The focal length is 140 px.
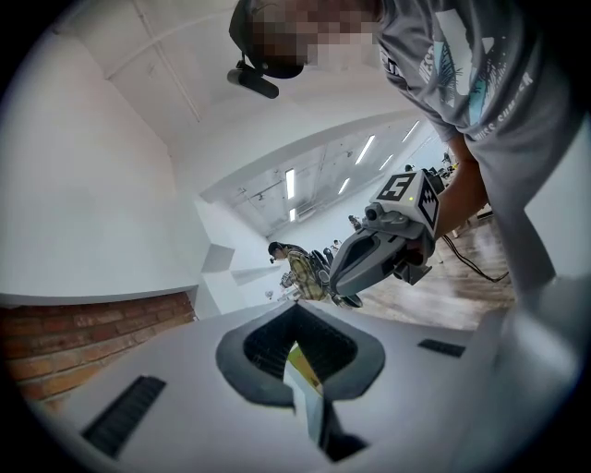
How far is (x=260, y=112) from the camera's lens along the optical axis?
122.8 cm

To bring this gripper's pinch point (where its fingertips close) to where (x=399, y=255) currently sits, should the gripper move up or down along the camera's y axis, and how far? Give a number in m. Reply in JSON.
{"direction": "up", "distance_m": 0.030}

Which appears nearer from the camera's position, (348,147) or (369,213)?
(369,213)

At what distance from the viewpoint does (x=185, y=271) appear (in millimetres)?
750

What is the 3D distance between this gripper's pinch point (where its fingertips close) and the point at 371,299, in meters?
2.710

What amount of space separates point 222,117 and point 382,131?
13.104 ft

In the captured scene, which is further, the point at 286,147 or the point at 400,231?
the point at 286,147

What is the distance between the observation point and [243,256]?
6.337 ft

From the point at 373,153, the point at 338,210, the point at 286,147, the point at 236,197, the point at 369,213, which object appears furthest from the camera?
the point at 338,210

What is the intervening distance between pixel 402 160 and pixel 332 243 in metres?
4.349

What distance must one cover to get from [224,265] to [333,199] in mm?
4815

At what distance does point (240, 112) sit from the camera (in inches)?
48.22

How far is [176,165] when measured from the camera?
1.105 m

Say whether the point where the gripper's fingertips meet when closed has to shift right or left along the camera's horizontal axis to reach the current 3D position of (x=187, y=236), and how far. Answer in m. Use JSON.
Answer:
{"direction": "left", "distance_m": 0.794}

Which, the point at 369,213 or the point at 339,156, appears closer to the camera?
the point at 369,213

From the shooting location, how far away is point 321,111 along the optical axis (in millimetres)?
1257

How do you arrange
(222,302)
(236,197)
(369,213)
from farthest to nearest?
(236,197) → (222,302) → (369,213)

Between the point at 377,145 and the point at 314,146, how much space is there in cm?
356.9

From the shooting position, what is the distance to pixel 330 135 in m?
1.311

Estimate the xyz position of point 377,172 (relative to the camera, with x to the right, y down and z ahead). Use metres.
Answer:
(3.263, -2.607, 4.902)

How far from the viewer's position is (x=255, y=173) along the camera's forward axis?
4.146 feet

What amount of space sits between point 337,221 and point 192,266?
4843mm

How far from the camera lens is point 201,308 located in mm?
785

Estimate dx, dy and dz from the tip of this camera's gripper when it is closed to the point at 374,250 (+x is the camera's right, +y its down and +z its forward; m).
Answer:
(0.087, -0.036, 0.048)

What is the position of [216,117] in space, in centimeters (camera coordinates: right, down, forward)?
(-93.4, -139.5, 120.9)

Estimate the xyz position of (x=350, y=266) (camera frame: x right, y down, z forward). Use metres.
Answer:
(0.064, 0.036, 0.159)

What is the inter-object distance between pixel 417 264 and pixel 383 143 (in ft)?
16.970
